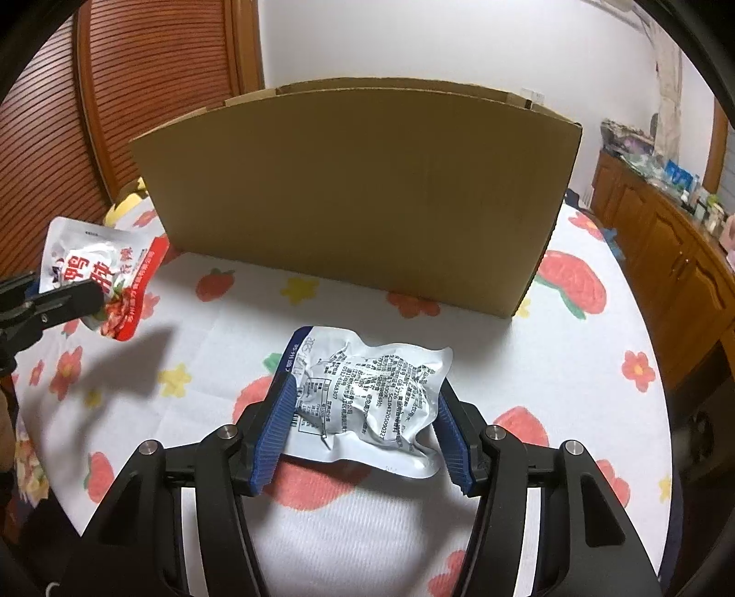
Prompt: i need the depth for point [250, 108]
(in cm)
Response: Looks like 11.0 centimeters.

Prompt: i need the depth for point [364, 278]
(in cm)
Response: Looks like 18.0 centimeters.

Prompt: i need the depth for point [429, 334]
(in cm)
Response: Looks like 15.8 centimeters.

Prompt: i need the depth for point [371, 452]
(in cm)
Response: Looks like 9.6 centimeters.

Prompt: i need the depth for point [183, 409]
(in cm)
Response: Looks like 12.7 centimeters.

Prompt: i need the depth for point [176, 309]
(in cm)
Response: Looks like 17.9 centimeters.

